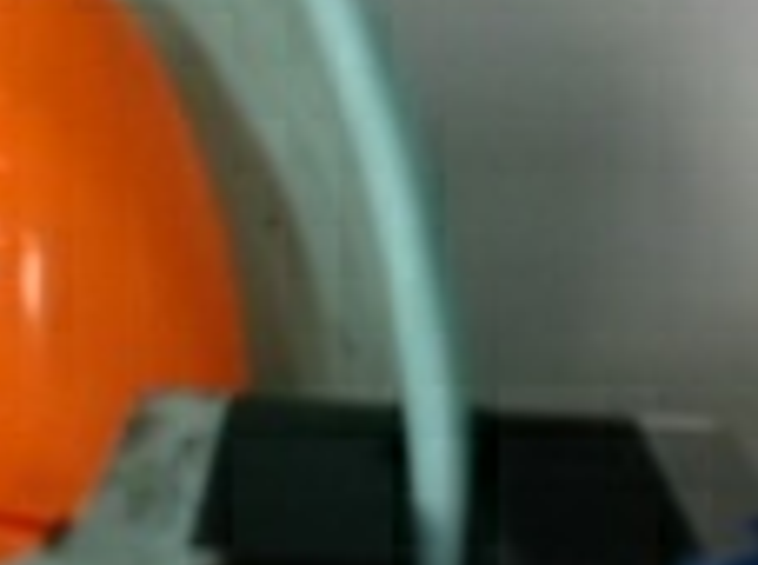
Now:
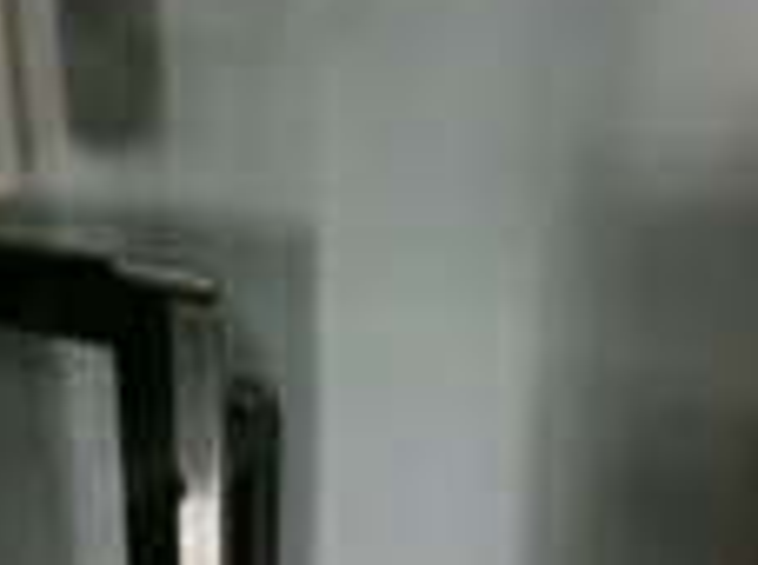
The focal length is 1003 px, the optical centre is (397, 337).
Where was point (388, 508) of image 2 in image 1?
out of view
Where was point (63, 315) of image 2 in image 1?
out of view
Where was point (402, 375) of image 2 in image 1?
out of view
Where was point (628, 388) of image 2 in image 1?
out of view
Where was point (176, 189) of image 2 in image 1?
out of view
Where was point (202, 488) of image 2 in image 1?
out of view
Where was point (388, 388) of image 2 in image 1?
out of view
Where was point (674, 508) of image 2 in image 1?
out of view
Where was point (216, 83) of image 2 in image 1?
out of view
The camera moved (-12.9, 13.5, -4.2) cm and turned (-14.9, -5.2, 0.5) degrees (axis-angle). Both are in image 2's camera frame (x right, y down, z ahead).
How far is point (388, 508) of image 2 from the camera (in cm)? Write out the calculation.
Same point in image 1: out of view, so can't triangulate
Depth ≈ 32.1 cm
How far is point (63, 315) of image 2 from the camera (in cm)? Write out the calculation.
Same point in image 1: out of view, so can't triangulate
Depth ≈ 26.5 cm
